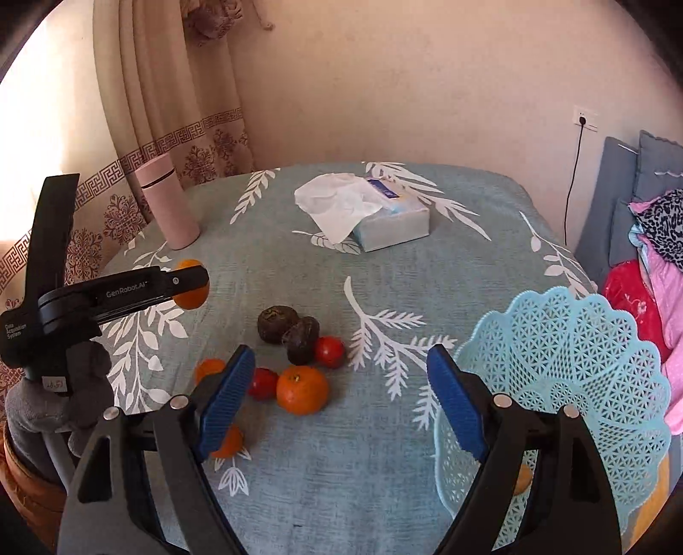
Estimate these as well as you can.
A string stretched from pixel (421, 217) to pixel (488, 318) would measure 17.5 centimetres.
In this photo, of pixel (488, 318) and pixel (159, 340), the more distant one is pixel (159, 340).
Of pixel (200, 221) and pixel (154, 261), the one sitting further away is pixel (200, 221).
